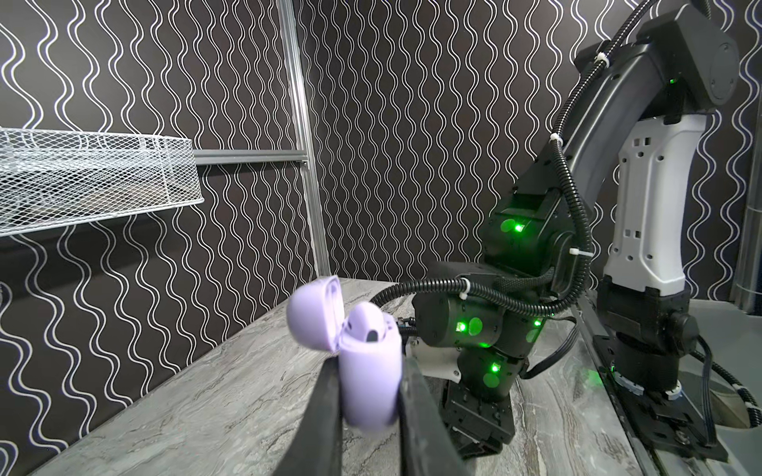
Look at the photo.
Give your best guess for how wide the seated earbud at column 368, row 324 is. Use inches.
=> 0.5 inches
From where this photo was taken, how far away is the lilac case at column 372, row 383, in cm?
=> 7.8 centimetres
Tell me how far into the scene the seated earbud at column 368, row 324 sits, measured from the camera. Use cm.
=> 8.6 centimetres
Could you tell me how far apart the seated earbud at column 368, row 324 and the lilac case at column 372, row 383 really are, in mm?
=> 16 millimetres
